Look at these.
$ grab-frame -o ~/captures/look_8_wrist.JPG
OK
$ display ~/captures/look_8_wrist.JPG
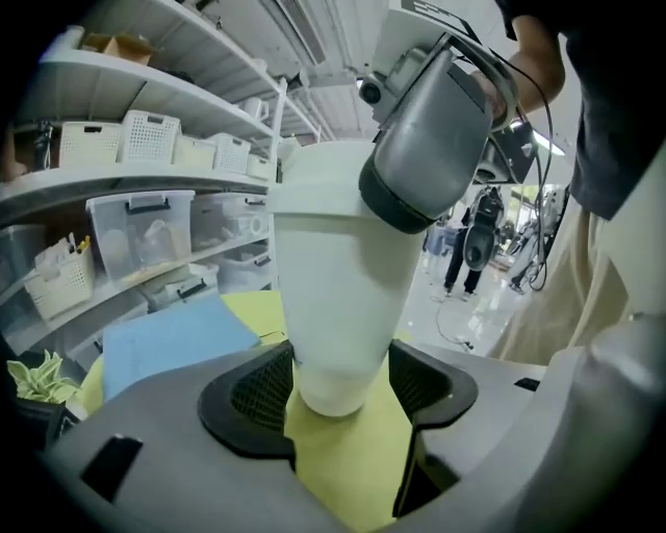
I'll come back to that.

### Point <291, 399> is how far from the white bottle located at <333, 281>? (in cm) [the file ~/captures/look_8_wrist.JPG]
~14.5 centimetres

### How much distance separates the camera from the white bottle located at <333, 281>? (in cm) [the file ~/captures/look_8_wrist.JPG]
Maybe 6.8 centimetres.

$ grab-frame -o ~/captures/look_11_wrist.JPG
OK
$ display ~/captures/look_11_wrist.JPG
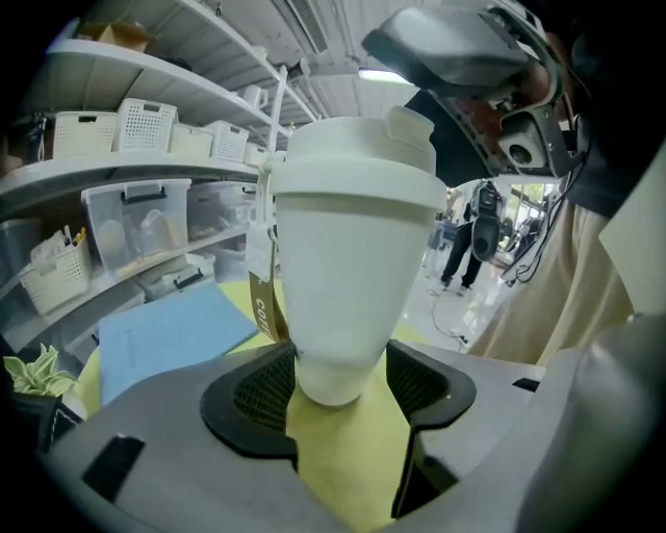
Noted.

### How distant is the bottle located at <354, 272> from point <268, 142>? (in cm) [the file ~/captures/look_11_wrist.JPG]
Close to 147.4 centimetres.

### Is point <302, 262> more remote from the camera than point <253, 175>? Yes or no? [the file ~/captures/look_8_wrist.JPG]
no

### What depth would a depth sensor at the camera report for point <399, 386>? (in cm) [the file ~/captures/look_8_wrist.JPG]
It's 9.1 centimetres away.

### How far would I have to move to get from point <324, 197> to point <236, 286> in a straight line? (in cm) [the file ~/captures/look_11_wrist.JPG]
It's about 30.4 centimetres.

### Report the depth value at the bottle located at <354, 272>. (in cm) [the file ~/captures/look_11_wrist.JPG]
Around 6.5 centimetres.

